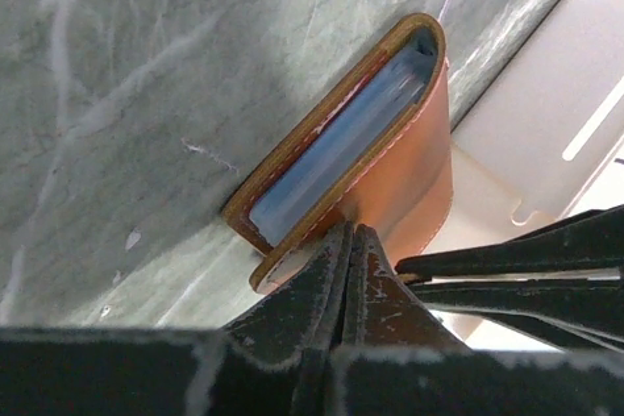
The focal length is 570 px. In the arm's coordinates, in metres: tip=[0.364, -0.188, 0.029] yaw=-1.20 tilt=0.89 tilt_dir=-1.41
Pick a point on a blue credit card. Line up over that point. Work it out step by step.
Blue credit card: at (348, 146)
Spot straight below the gripper: (291, 186)
Error right in the image ≈ 0.012 m
Error up in the image ≈ 0.019 m
Image right, in the arm's axes = (cos(yaw), sin(yaw)) = (cos(-1.20), sin(-1.20)) = (0.362, -0.932)
Image up, in the arm's axes = (-sin(yaw), cos(yaw)) = (0.932, 0.362)
Move = error right × image right + error up × image up = 0.012 × (0.362, -0.932) + 0.019 × (0.932, 0.362) = (0.022, -0.004) m
Goal = tip + move = (0.364, -0.188) + (0.022, -0.004) = (0.386, -0.192) m
Distance to move = √(0.022² + (-0.004)²) = 0.022 m
Lined up before moving (within 0.02 m)? 0.022 ≥ 0.02, so no
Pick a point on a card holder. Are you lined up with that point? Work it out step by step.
Card holder: at (411, 179)
Spot straight below the gripper: (291, 186)
Error right in the image ≈ 0.025 m
Error up in the image ≈ -0.002 m
Image right, in the arm's axes = (cos(yaw), sin(yaw)) = (cos(-1.20), sin(-1.20)) = (0.362, -0.932)
Image up, in the arm's axes = (-sin(yaw), cos(yaw)) = (0.932, 0.362)
Move = error right × image right + error up × image up = 0.025 × (0.362, -0.932) + (-0.002) × (0.932, 0.362) = (0.007, -0.024) m
Goal = tip + move = (0.364, -0.188) + (0.007, -0.024) = (0.371, -0.212) m
Distance to move = √(0.007² + (-0.024)²) = 0.025 m
Lined up (within 0.02 m)? 0.025 ≥ 0.02, so no
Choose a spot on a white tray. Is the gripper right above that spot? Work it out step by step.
White tray: at (611, 74)
Spot straight below the gripper: (291, 186)
Error right in the image ≈ 0.145 m
Error up in the image ≈ -0.053 m (as if seen from straight overhead; perspective puts the point's pixel above the landing spot)
Image right, in the arm's axes = (cos(yaw), sin(yaw)) = (cos(-1.20), sin(-1.20)) = (0.362, -0.932)
Image up, in the arm's axes = (-sin(yaw), cos(yaw)) = (0.932, 0.362)
Move = error right × image right + error up × image up = 0.145 × (0.362, -0.932) + (-0.053) × (0.932, 0.362) = (0.003, -0.154) m
Goal = tip + move = (0.364, -0.188) + (0.003, -0.154) = (0.367, -0.342) m
Distance to move = √(0.003² + (-0.154)²) = 0.154 m
Lined up (within 0.02 m)? 0.154 ≥ 0.02, so no
